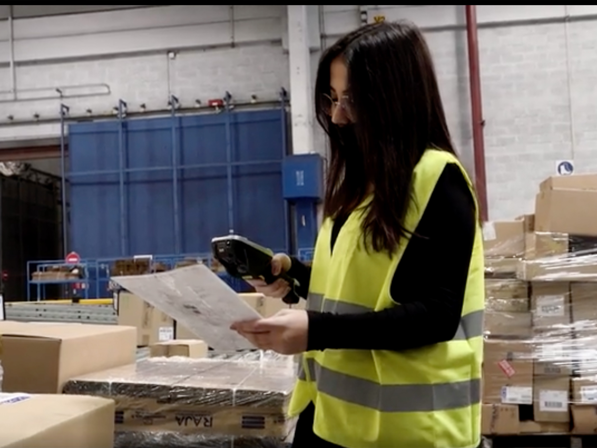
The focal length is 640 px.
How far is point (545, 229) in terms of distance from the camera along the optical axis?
10.0ft

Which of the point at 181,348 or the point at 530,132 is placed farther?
the point at 530,132

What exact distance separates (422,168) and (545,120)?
5274mm

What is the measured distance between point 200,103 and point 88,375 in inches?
189

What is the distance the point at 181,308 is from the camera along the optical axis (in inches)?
44.8

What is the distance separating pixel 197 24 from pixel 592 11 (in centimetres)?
369

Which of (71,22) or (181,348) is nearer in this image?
(181,348)

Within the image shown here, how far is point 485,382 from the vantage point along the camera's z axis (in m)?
3.19

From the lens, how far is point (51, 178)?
30.1 ft

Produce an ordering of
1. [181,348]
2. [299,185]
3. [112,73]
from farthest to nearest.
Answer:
[112,73] > [299,185] > [181,348]

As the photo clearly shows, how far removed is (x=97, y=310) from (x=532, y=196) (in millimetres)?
3854

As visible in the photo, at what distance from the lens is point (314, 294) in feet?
3.69

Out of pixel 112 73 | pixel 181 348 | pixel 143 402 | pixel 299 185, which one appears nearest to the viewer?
pixel 143 402

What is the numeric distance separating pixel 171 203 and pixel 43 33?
7.43 feet

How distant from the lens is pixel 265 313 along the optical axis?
13.2ft

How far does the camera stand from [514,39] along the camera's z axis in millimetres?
5855

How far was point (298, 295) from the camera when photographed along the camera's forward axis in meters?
1.28

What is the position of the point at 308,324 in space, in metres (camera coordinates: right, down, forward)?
(0.01, 0.14, 0.91)

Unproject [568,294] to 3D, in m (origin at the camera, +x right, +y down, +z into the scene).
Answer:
(1.32, 0.35, 3.12)

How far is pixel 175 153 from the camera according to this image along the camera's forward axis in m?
6.32

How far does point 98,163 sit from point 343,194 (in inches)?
228

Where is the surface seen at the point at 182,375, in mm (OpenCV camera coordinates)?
(-366, 478, 2010)

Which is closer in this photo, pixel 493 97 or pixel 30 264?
pixel 493 97
